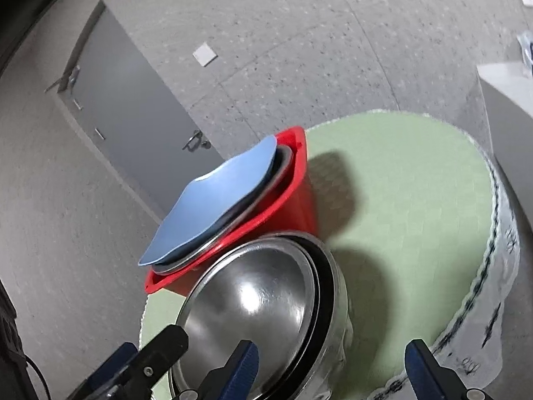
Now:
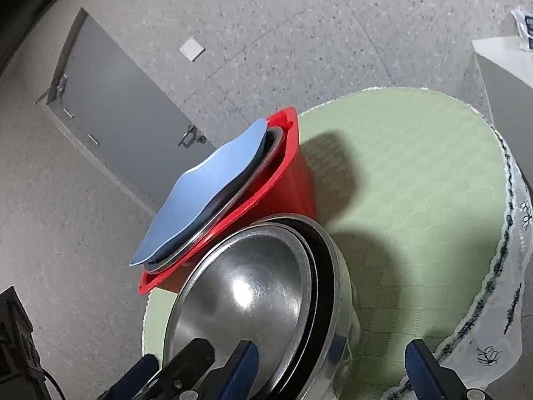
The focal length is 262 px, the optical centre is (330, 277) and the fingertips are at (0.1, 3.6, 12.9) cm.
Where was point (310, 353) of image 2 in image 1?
[310, 354]
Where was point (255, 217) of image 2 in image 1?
[264, 231]
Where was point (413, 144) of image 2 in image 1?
[411, 169]
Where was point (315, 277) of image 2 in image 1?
[317, 289]
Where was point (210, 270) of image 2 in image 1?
[219, 276]
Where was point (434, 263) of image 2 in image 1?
[422, 281]
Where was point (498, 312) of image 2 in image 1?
[476, 328]
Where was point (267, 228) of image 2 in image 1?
[276, 243]
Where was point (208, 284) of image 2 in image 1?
[216, 288]
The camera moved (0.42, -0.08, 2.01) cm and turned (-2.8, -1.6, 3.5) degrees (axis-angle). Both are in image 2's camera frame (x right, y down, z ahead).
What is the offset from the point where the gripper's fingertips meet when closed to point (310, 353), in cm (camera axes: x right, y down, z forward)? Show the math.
In image 1: (310, 354)
Lens distortion: small
Without the rotation = (310, 354) rotated by (2.8, 1.6, -3.5) degrees = (322, 341)
Shift in x = 322 − 310 = 12 px
Pixels from centre = 322 − 330 = -8 px
Depth = (focal length × move right − pixels from centre × move ahead) ÷ shift = (262 × 0.42 − (-8) × 2.01) ÷ 12 = (110.04 − (-16.08)) ÷ 12 = 126.12 ÷ 12 = 10.5 cm
Right of the camera ≈ -0.8 cm
Down from the camera ≈ 3.2 cm
From the fingertips = (right, down, depth) − fingertips = (-0.8, 3.2, 10.5) − (0.1, 3.6, 12.9) = (-0.9, -0.4, -2.4) cm
Would closing now pinch that exact spot? maybe
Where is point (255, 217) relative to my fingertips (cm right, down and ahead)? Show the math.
In image 1: (264, 231)
Lens distortion: too large to triangulate
Estimated depth ≈ 16.6 cm
Right of the camera ≈ -5.0 cm
Down from the camera ≈ -4.0 cm
From the fingertips = (right, down, depth) − fingertips = (-5.0, -4.0, 16.6) − (0.1, 3.6, 12.9) = (-5.1, -7.6, 3.7) cm
Would closing now pinch that exact spot? no
